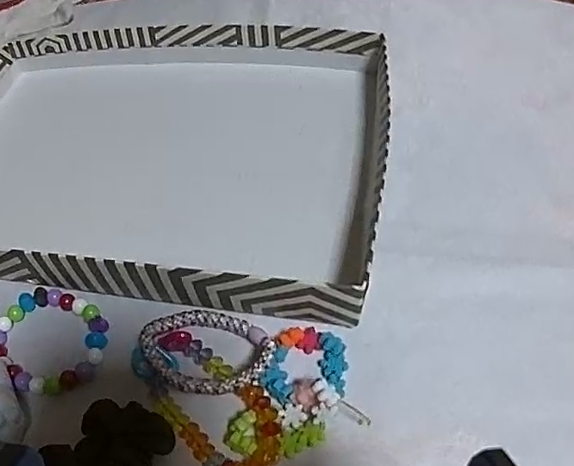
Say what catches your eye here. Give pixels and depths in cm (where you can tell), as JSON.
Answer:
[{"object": "bead bracelets", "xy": [257, 392]}, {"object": "tray", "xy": [117, 266], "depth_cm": 24.5}]

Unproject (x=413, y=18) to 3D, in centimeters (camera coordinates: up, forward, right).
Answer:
(20.3, 45.7, 11.9)

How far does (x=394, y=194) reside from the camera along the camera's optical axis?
0.31 metres

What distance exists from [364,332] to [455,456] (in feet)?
0.25

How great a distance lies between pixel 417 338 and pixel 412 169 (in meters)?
0.12

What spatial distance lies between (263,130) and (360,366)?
0.18 metres

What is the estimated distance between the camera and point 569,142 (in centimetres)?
34.7

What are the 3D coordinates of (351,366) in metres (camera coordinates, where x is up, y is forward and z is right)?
(-0.063, 0.244, 0.031)

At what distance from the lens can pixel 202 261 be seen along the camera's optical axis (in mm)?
284

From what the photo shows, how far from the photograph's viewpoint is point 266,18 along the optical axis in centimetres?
46.0

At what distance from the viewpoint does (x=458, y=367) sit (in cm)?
24.1

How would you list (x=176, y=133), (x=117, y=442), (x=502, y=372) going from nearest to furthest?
(x=117, y=442), (x=502, y=372), (x=176, y=133)

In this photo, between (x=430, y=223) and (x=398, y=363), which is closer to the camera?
(x=398, y=363)

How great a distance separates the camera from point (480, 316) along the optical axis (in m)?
0.26

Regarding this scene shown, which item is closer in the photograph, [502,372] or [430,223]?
[502,372]

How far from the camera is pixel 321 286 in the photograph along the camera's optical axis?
231 millimetres

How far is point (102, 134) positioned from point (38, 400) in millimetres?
200

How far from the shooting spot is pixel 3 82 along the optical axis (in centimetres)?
41.3
